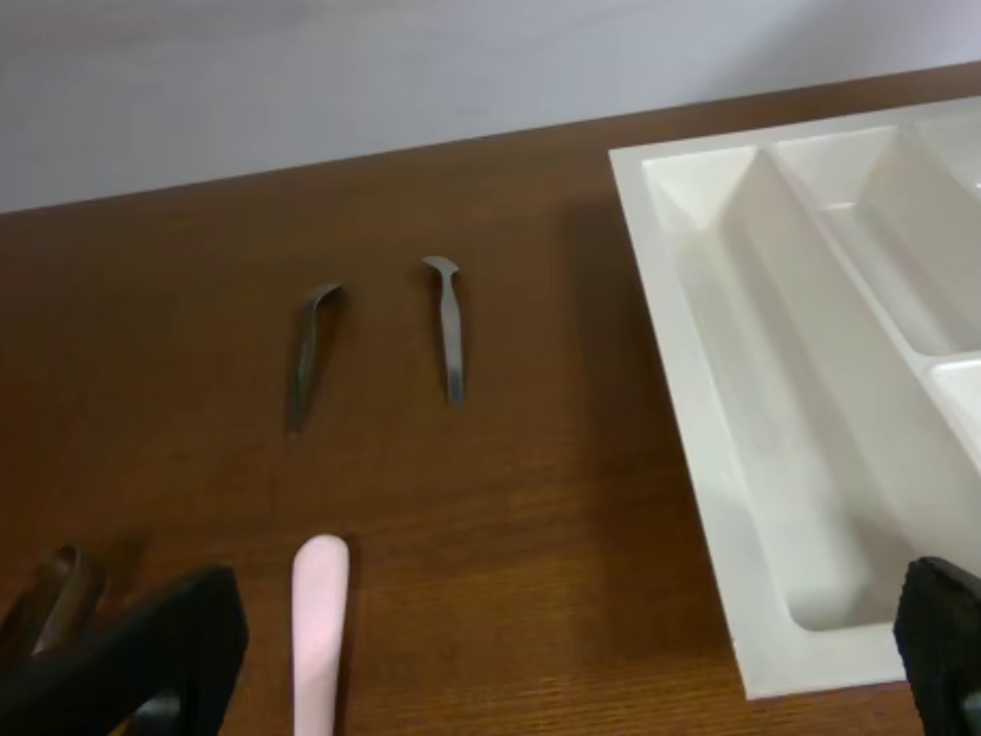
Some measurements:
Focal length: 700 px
How far off are the gripper fingertips from the metal spoon located at 438,263? Roughly is fine. Write numbers in words.
Answer: three hundred sixty-two millimetres
Is the pink handle less than 300 millimetres away from the gripper tips or not? (Y/N)
Answer: Y
